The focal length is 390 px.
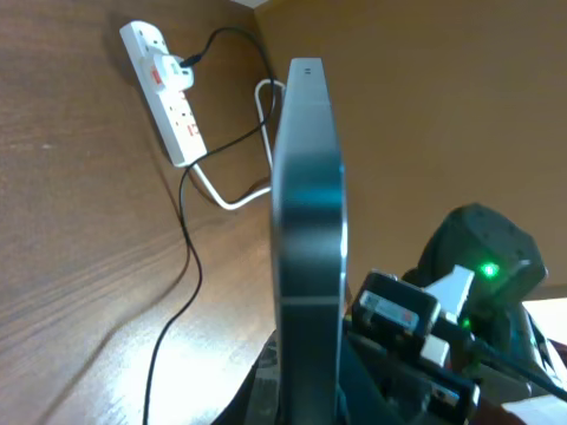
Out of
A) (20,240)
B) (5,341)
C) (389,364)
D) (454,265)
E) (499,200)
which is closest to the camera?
(389,364)

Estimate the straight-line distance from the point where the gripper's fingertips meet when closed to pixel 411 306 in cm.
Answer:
12.0

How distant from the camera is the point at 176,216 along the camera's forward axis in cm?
55.9

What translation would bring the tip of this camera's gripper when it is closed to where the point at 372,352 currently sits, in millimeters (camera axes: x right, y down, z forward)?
(48, 51, 134)

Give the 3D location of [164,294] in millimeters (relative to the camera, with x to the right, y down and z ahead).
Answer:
(-152, 106, 507)

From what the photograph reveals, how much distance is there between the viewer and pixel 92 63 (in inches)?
19.59

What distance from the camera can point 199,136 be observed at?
604mm

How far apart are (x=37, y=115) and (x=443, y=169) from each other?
75.0 cm

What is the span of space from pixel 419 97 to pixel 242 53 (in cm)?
40.0

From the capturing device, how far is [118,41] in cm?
54.3

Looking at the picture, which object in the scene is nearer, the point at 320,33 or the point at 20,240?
the point at 20,240

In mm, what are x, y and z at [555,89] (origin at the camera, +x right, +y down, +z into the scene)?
(538, -244, 715)

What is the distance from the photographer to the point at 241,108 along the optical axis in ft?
2.562

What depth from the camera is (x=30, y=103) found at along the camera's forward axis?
0.419m

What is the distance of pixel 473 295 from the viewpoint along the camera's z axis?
26.0 centimetres

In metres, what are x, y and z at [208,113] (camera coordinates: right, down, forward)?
(-0.130, -0.172, 0.681)

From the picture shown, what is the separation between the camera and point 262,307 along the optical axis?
27.01 inches

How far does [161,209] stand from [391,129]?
1.853 feet

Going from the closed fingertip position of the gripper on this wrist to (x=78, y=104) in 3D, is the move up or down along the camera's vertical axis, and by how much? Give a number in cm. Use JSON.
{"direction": "up", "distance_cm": 16.1}

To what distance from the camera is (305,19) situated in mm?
898

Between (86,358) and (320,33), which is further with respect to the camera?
(320,33)

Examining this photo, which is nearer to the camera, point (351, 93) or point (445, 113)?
point (445, 113)

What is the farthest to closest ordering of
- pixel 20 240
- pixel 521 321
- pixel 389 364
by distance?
pixel 20 240, pixel 521 321, pixel 389 364

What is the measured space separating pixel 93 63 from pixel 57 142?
0.428 ft

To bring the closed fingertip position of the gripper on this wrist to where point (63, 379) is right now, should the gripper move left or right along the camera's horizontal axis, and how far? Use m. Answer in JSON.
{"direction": "left", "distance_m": 0.216}

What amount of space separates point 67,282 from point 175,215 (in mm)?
179

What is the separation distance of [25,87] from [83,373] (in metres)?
0.301
